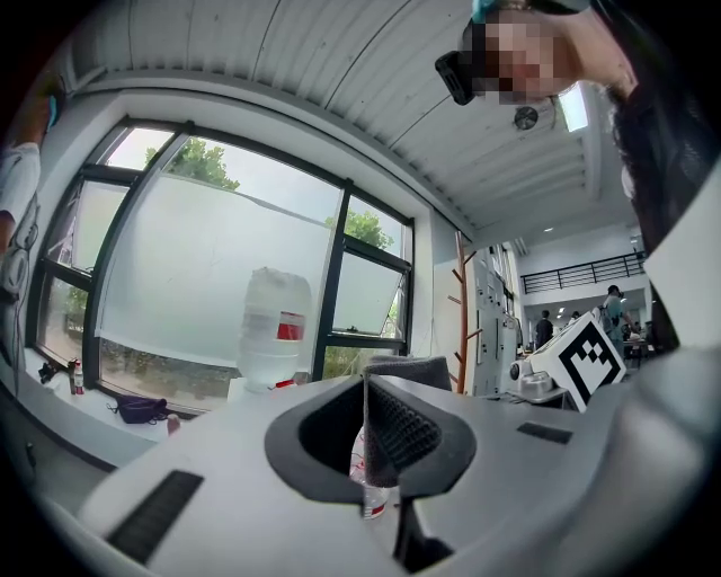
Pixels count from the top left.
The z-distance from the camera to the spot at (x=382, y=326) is 1627 millimetres.
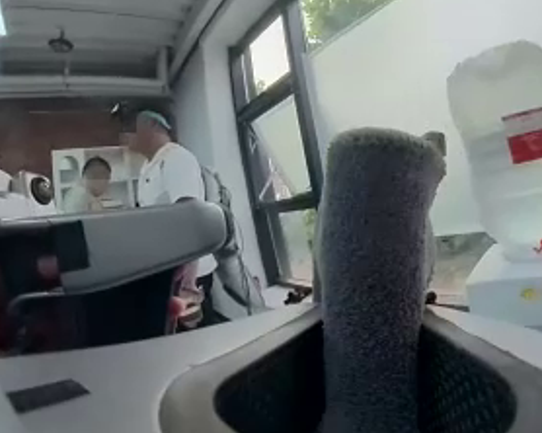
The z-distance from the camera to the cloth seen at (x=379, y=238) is 73 millimetres.
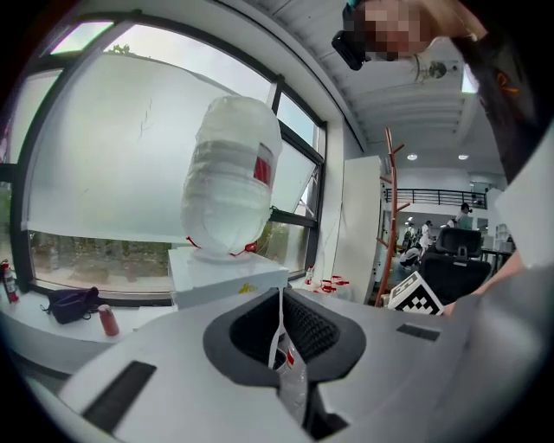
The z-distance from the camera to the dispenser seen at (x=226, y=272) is 272 millimetres.
